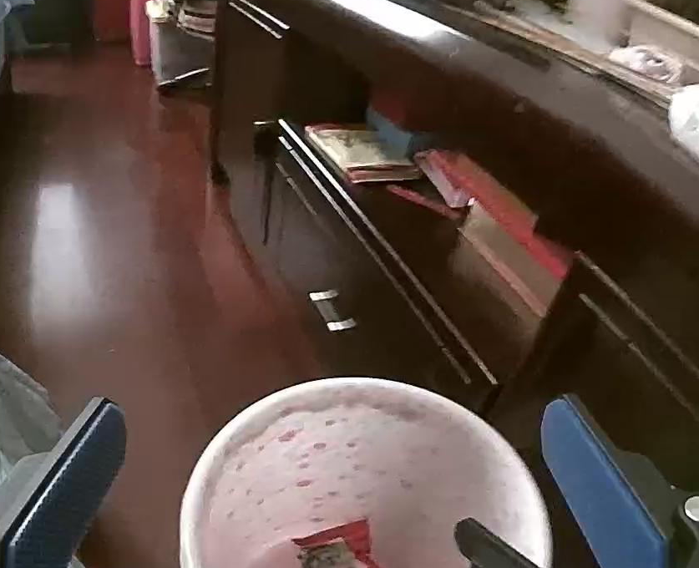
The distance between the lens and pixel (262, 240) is 1.035 m.
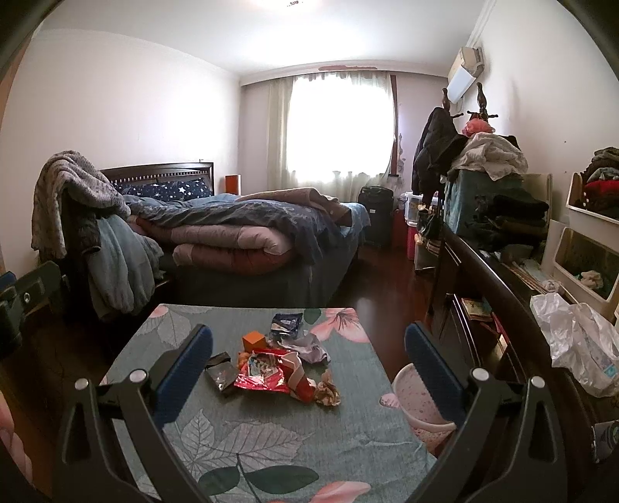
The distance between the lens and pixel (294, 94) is 2.914 m.
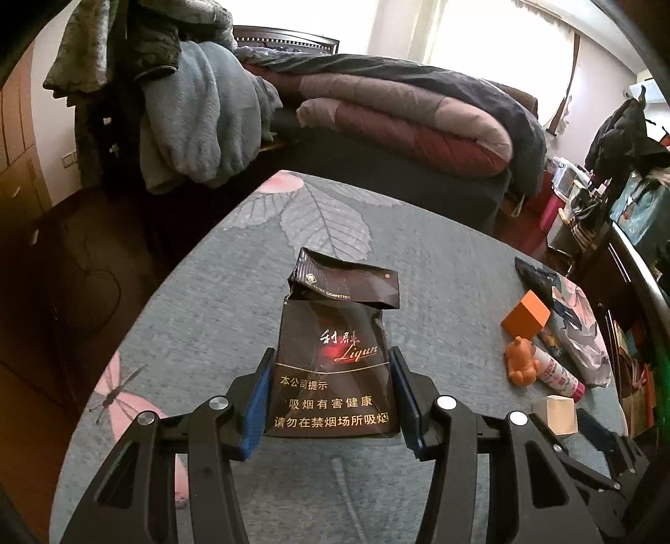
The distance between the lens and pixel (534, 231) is 1.673 m.
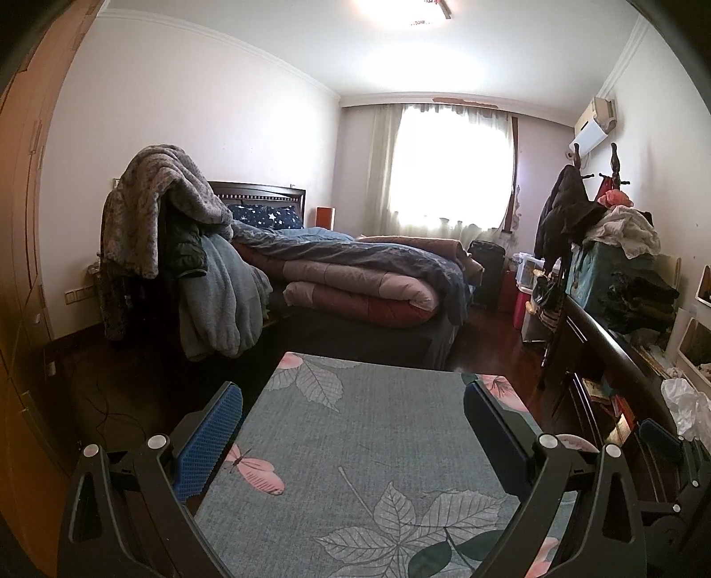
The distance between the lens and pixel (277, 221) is 2.299 m.
